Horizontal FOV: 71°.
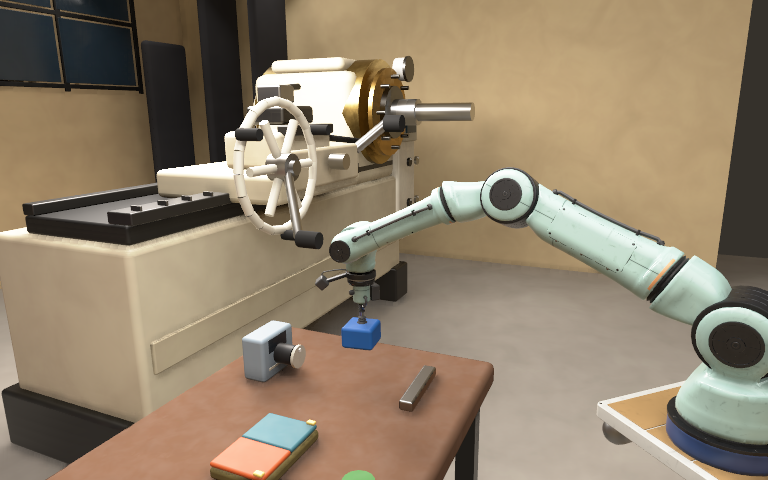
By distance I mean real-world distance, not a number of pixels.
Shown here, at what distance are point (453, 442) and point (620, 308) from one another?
3.403 meters

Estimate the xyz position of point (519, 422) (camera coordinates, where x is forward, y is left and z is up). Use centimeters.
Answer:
(264.8, -66.3, -89.4)

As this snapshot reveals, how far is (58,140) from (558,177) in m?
4.709

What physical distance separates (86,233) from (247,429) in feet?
4.381

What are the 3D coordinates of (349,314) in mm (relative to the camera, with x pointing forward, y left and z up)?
(4079, 260, -562)

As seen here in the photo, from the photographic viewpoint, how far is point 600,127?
4.756 meters

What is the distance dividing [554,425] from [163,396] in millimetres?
1792

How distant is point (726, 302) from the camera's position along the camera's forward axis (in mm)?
784

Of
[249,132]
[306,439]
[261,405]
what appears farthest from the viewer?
[249,132]

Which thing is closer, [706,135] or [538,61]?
[706,135]

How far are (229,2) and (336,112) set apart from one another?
3.104 metres

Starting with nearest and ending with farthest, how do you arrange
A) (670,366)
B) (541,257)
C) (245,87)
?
(670,366) < (541,257) < (245,87)

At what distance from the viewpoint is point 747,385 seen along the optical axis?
30.70 inches

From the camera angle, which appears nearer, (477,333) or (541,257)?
(477,333)

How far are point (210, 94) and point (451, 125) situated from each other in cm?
253.5

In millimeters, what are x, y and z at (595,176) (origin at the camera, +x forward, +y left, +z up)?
(4860, -1901, 571)

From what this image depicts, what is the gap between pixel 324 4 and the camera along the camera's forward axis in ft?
18.275

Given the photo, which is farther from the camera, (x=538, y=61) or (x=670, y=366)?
(x=538, y=61)

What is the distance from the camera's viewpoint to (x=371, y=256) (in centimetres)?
121.7

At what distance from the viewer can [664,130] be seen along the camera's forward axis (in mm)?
4559

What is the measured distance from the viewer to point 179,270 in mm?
2219

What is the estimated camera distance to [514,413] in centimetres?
272.6

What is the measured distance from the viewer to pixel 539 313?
4.060m
